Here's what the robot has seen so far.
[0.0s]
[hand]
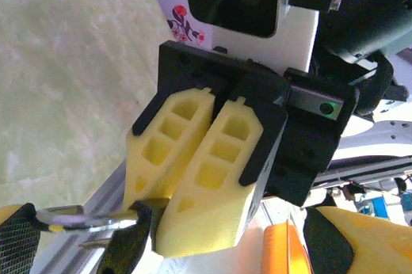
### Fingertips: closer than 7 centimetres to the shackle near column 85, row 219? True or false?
True.

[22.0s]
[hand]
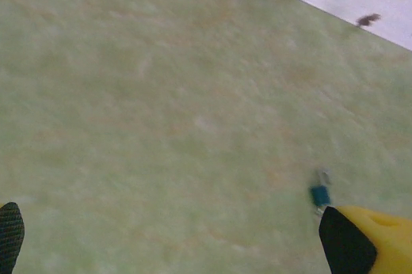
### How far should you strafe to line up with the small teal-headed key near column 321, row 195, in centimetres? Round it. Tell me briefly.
Close to 20 centimetres right.

